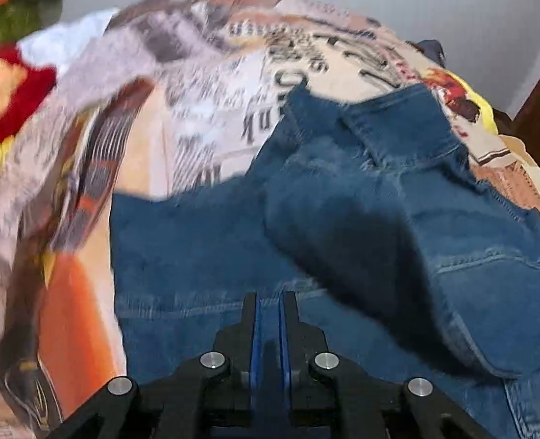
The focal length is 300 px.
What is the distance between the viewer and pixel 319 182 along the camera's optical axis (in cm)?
18.5

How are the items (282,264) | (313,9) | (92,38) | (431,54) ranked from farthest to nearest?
(431,54)
(313,9)
(92,38)
(282,264)

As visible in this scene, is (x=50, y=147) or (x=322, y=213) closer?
(x=322, y=213)

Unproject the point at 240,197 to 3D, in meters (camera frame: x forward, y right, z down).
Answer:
(0.236, -0.023, -0.017)

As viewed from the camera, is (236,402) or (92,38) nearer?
(236,402)

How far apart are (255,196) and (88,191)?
183 millimetres

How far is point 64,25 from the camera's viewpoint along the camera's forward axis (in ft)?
1.909

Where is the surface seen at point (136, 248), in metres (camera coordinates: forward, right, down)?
(0.203, -0.096, 0.020)

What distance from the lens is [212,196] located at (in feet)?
0.780

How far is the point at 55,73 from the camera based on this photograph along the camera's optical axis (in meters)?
0.398

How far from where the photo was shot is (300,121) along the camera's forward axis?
255 millimetres

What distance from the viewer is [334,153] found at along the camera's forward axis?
0.244 m

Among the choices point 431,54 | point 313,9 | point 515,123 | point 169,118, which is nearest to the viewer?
point 169,118

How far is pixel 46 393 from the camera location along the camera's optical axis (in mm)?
170

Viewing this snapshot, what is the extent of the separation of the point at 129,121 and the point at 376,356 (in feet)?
1.119

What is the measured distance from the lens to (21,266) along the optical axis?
21.7cm

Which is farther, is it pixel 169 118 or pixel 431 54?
pixel 431 54

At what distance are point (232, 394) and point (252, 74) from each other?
14.00 inches

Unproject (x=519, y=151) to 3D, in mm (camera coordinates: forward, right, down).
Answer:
(405, 462, -129)

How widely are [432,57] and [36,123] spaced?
1.680m

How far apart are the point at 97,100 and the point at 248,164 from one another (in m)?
0.227

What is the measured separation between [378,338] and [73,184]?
31.0cm

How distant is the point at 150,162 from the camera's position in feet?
0.996
